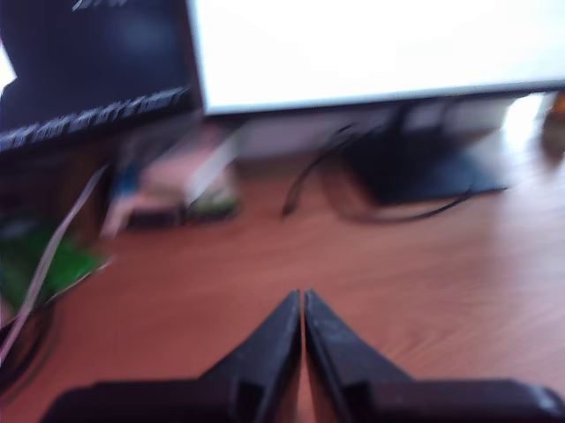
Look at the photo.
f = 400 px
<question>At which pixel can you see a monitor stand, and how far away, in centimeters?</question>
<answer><424, 168>, 54.0 centimeters</answer>
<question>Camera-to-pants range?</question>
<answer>No pants in view, so I can't say.</answer>
